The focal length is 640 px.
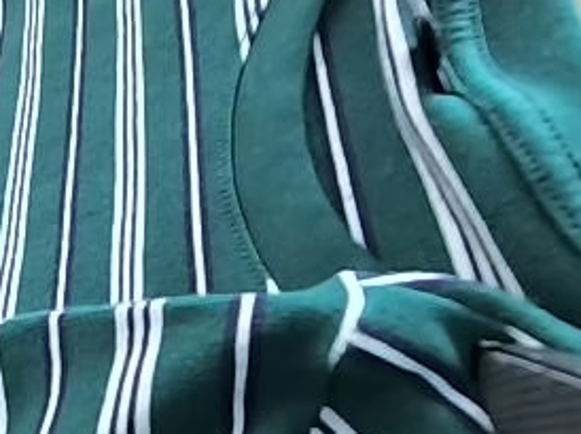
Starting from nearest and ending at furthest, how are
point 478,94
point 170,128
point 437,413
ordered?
point 437,413 → point 478,94 → point 170,128

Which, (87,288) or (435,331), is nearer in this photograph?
(435,331)

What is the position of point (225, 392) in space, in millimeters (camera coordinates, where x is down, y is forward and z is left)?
(26, 93, 9)

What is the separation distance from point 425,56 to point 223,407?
0.081m

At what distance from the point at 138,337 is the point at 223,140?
2.66 inches

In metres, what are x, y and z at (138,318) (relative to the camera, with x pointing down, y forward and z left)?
(0.017, 0.103, 0.025)

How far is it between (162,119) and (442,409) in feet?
0.355

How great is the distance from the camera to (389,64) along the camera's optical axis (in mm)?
139

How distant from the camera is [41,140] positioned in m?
0.170

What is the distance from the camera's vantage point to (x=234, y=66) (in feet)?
0.555

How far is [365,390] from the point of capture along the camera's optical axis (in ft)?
0.289

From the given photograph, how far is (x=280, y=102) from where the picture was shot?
14.8cm

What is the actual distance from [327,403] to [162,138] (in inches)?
3.85

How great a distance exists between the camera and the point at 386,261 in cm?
12.0

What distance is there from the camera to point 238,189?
0.478 ft

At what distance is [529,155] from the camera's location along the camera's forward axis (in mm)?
116

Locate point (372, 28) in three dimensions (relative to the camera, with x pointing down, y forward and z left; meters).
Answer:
(-0.039, 0.146, -0.016)

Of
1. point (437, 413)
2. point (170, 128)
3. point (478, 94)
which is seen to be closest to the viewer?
point (437, 413)

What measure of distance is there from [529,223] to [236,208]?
59 millimetres

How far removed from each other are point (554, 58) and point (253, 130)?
58 millimetres

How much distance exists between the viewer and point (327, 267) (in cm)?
12.5

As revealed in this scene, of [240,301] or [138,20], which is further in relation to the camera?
[138,20]
